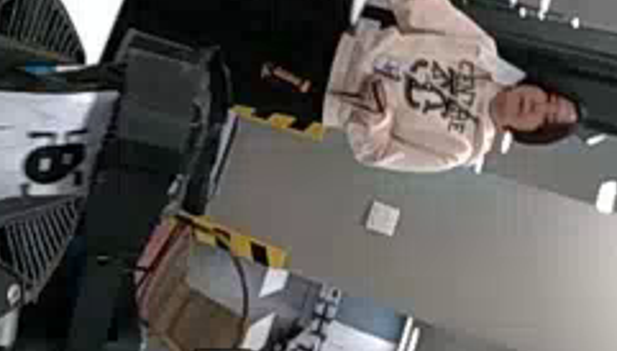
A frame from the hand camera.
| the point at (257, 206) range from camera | 8ft. |
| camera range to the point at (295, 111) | 6ft. |
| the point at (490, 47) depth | 5ft. |
